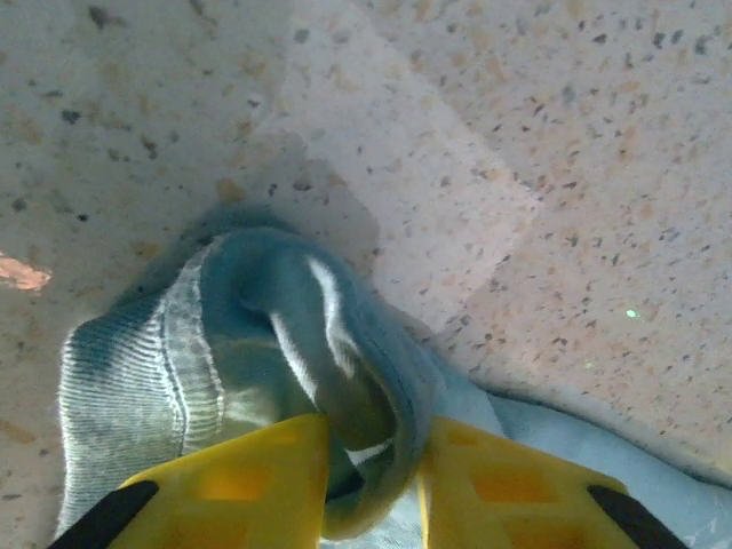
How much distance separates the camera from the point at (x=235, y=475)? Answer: 7.0 centimeters
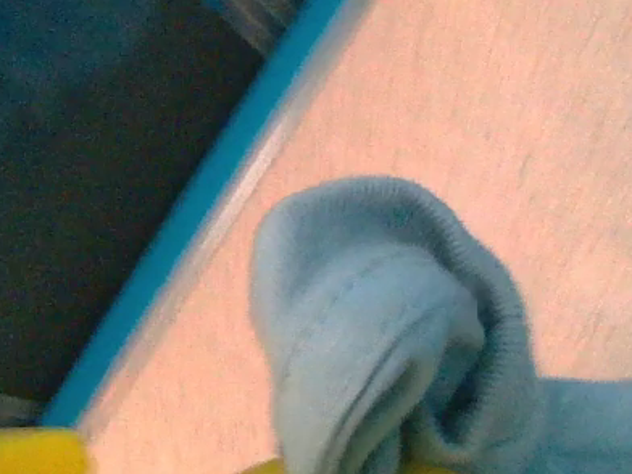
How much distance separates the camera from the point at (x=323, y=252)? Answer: 8.9 centimeters
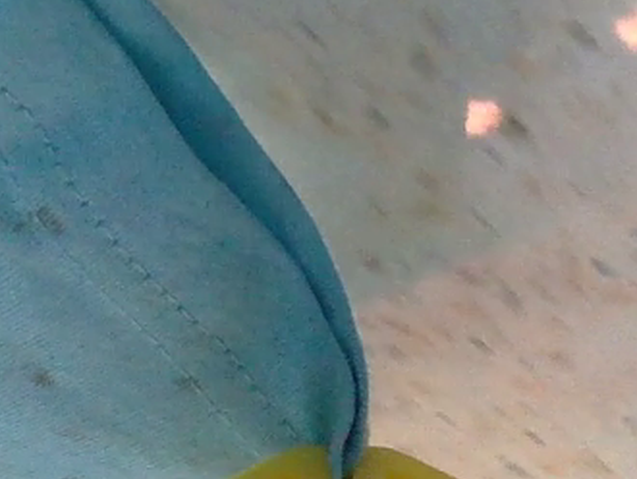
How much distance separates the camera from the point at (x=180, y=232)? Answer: 9.8 centimeters
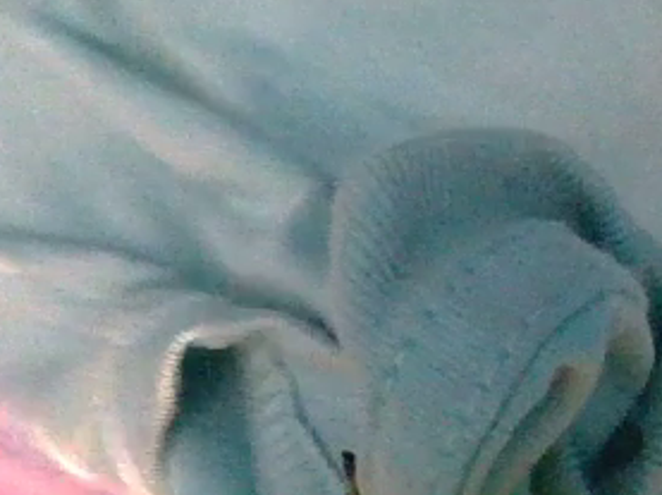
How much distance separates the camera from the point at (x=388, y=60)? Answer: 20.8 centimeters
